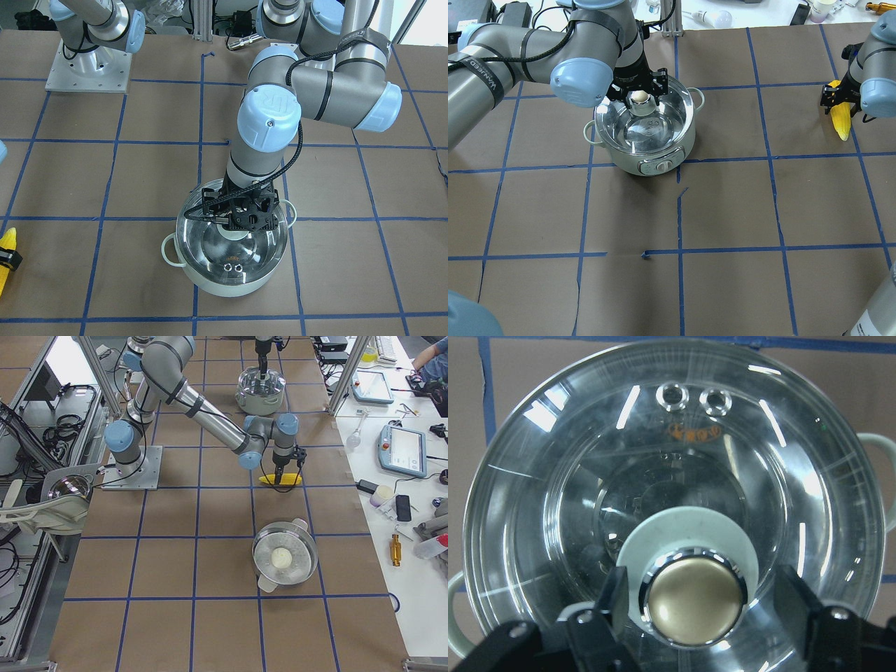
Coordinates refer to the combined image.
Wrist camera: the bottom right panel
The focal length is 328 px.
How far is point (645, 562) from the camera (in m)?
0.148
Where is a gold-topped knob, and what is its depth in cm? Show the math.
Pixel: (693, 598)
Endpoints: (661, 633), (727, 567)
Span in the image = √((727 − 661)² + (633 − 567)²) = 93 px
Real span ≈ 3.8 cm
Depth = focal length × real span ÷ span in the image = 328 × 3.8 ÷ 93 = 13.4 cm
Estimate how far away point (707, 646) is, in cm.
13.4
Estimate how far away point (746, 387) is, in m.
0.177
